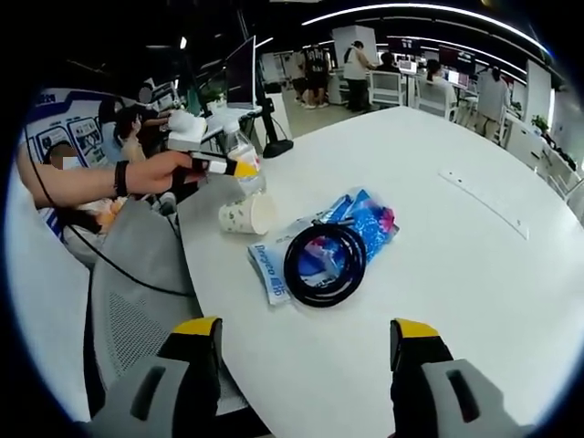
1. So how far away from us is point 211,372 in this picture? Round it.
0.06 meters
2. Between point 457,192 and point 264,288, what's closest to the camera?
point 264,288
3. Now find how far point 427,263 is from point 223,358. Round it.
0.33 meters
4. What's the distance between point 264,288 and point 356,253? Round it.
0.14 meters
5. Which is closer to the camera if you compare point 441,160 and point 223,358?
point 223,358
6. Compute the depth of point 427,263 in camera coordinates. Round it.
0.24 meters
7. Depth estimate for point 356,253, please. Round it.
0.24 meters
